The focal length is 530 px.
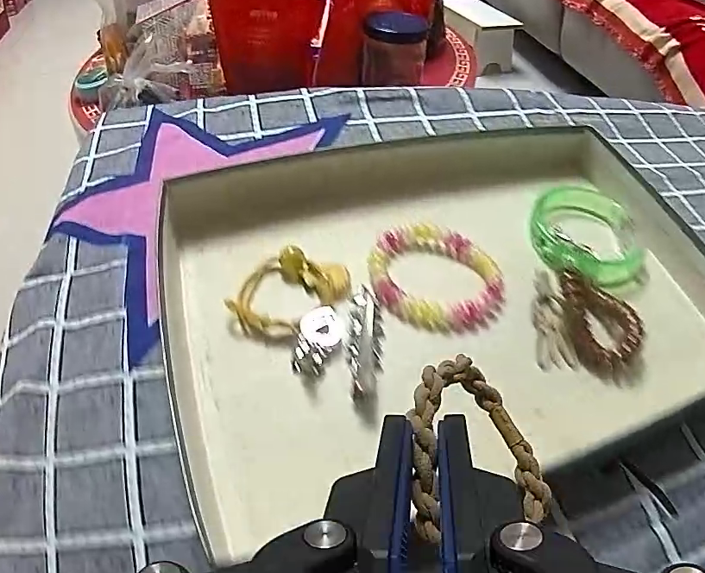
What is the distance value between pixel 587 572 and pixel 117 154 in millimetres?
385

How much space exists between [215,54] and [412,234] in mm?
571

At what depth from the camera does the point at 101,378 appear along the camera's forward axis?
0.785ft

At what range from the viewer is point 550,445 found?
0.217 metres

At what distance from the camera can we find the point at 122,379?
0.785 feet

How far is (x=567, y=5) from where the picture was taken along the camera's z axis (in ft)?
4.369

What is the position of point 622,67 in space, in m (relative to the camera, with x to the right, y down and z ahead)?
(0.701, -0.594, 1.202)

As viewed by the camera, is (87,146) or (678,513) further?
(87,146)

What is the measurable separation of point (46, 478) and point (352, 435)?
0.144 m

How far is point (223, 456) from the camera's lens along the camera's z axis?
0.706 feet

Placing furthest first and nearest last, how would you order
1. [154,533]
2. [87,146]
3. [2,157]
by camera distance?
1. [2,157]
2. [87,146]
3. [154,533]

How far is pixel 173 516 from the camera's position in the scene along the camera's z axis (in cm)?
19.7

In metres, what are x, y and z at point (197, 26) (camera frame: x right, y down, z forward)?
(-0.237, -0.375, 0.690)

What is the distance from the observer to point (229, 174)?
295 mm

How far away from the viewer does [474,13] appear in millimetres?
1596

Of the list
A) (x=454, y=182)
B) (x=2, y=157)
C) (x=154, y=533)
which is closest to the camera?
(x=154, y=533)

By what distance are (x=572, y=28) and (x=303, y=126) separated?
135.1cm

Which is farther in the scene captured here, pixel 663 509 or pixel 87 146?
pixel 87 146

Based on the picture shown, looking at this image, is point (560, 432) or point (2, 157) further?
point (2, 157)

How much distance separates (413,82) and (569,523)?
66.9cm

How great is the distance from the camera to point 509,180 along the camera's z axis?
344mm

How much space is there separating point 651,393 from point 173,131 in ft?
1.195

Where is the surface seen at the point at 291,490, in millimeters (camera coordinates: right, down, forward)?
(-27, 83, 206)
